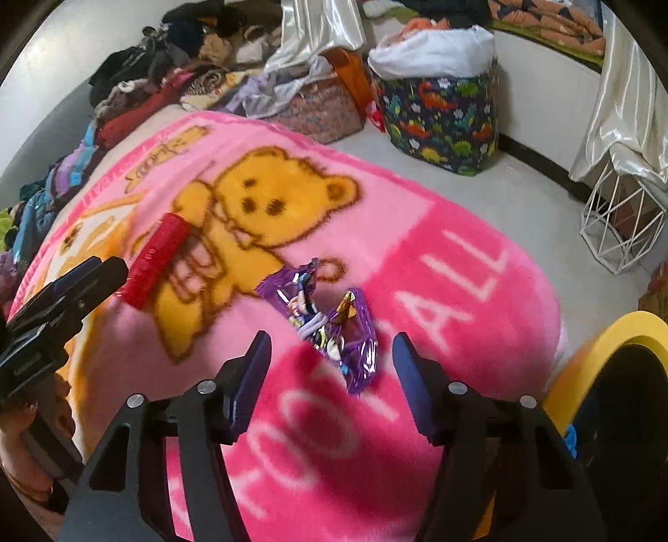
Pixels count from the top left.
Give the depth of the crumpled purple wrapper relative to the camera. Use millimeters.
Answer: Roughly 128 millimetres.
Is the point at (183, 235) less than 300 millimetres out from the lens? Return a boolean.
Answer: True
